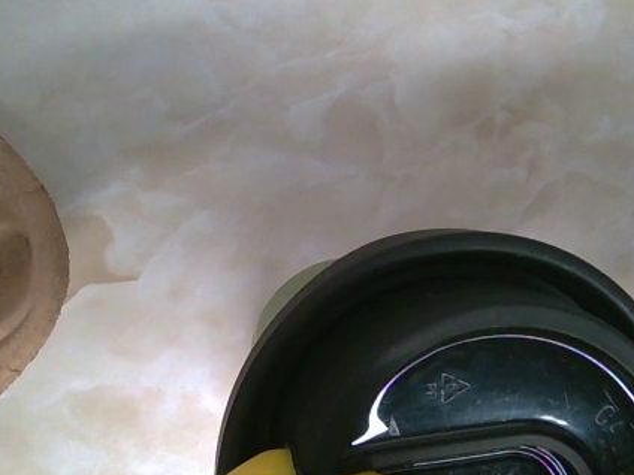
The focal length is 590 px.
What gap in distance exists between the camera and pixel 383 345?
0.278 feet

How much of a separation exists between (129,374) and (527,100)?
0.562ft

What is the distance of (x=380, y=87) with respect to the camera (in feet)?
0.682

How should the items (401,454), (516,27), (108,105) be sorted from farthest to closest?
(516,27), (108,105), (401,454)

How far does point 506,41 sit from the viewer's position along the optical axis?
0.705ft

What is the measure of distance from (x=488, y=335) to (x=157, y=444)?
0.150m

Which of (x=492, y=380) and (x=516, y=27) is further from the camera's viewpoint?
(x=516, y=27)

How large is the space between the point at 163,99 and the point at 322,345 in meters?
0.129

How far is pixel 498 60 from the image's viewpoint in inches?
8.45

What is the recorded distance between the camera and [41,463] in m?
0.194

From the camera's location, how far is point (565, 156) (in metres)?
0.221

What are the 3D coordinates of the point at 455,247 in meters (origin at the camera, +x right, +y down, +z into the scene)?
(0.023, 0.002, 0.097)

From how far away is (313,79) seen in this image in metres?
0.204

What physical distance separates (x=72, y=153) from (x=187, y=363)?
3.13 inches

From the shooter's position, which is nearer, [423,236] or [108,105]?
[423,236]

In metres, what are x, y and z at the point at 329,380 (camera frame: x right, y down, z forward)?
(0.002, 0.022, 0.088)

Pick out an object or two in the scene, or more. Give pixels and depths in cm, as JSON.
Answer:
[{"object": "black lid", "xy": [473, 417], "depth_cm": 9.1}]

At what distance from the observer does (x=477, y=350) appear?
9.0 cm
